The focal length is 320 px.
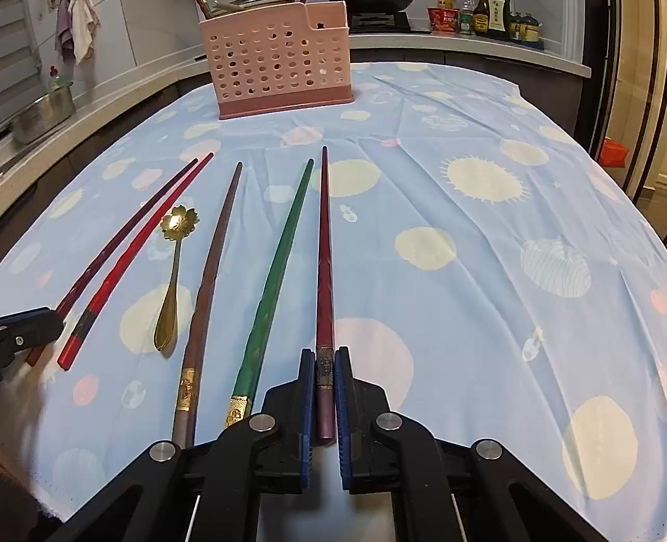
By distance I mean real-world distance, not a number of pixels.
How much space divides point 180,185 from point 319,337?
0.202 m

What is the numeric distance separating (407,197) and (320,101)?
10.02 inches

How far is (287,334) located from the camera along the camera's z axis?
13.9 centimetres

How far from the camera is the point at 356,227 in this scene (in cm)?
18.9

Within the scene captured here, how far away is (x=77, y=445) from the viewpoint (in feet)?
0.321

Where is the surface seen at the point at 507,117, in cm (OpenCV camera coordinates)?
(21.8, -19.4, 33.1)

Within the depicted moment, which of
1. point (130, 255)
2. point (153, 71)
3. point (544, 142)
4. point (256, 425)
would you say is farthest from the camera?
point (153, 71)

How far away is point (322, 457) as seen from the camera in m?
0.100

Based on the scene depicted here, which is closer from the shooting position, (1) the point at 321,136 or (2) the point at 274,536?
(2) the point at 274,536

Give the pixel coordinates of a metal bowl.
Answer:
(43, 110)

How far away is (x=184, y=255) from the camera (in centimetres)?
18.5

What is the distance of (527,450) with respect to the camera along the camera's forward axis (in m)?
0.091

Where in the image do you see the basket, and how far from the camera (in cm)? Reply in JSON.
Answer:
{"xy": [277, 61], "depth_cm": 33.6}

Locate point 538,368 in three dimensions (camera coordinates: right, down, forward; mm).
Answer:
(88, 41, 114)

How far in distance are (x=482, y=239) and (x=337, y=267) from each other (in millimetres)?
86

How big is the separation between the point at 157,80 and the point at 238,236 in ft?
2.694

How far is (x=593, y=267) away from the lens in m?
0.150

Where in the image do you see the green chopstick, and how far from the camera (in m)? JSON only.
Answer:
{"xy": [280, 269], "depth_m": 0.168}

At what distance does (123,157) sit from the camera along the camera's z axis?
347mm
